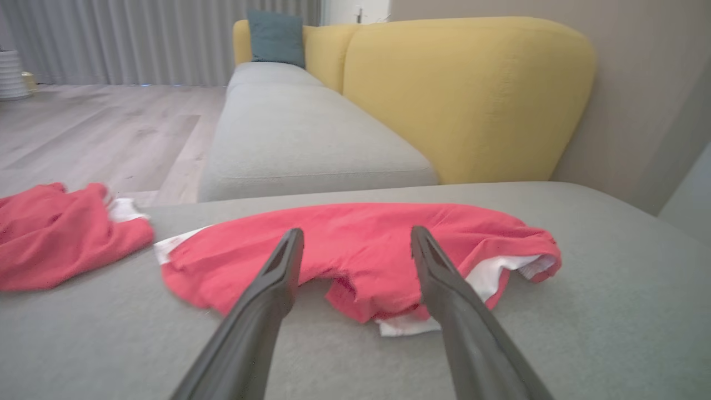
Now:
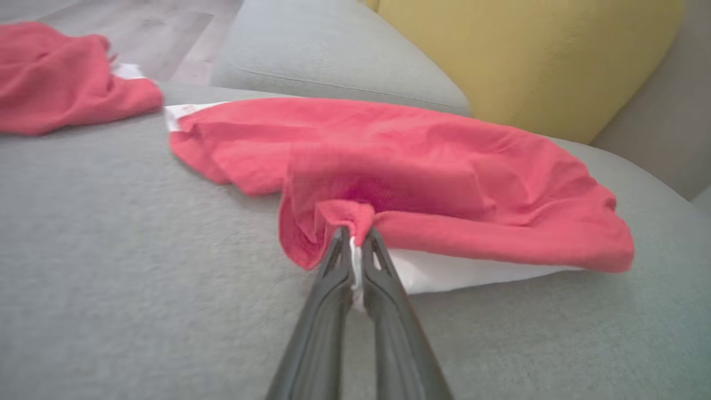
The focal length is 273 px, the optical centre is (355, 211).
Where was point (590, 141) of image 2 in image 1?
[549, 175]
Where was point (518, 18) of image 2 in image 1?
[455, 89]
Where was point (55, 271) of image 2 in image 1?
out of view
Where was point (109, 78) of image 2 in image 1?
[108, 224]
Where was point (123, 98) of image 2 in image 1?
[121, 241]
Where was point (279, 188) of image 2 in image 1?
hidden
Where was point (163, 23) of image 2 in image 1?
[155, 131]
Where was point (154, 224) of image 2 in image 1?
[151, 357]
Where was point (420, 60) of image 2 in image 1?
[381, 135]
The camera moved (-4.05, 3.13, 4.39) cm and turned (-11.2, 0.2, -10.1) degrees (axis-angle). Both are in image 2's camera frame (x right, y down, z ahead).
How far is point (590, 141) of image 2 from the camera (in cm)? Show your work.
Same point in image 1: (549, 175)
Lens distortion: too large to triangulate
Estimated depth ≈ 68.5 cm
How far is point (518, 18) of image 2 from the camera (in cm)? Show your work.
Same point in image 1: (455, 89)
Lens distortion: too large to triangulate
Estimated depth ≈ 56.1 cm
